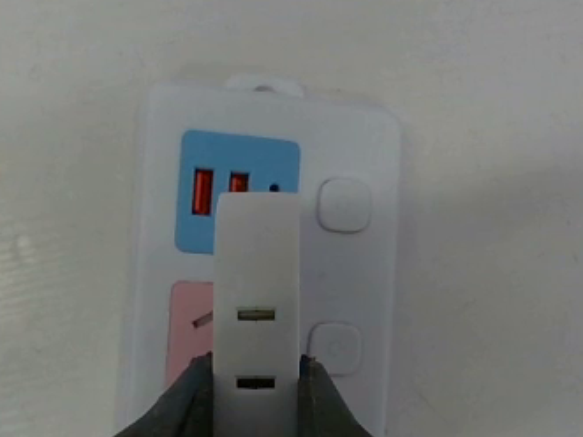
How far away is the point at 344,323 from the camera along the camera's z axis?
0.643 ft

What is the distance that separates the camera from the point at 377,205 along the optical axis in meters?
0.203

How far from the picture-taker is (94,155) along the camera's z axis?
0.704ft

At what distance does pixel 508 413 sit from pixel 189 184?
0.141 meters

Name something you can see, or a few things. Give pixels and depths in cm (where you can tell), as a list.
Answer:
- power strip (356,289): 19.9 cm
- blue USB block (235,182)
- white plug (258,254): 13.0 cm

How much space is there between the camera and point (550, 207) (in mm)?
253

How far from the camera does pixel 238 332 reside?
126 mm

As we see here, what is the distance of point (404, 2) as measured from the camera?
246mm

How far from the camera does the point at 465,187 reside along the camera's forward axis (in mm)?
245

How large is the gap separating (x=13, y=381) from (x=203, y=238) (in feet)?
0.244

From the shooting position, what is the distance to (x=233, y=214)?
0.431 ft

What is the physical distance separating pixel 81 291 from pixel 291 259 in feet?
0.338

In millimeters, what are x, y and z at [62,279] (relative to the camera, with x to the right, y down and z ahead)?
(-69, 19, 208)

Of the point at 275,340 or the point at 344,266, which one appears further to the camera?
the point at 344,266

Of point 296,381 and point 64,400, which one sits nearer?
point 296,381

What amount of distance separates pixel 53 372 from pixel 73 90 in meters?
0.086

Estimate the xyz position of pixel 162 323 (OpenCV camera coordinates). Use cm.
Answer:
(-3.5, 2.8, 18.5)

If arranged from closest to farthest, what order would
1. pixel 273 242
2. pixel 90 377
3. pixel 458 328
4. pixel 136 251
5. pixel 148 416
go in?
pixel 148 416, pixel 273 242, pixel 136 251, pixel 90 377, pixel 458 328
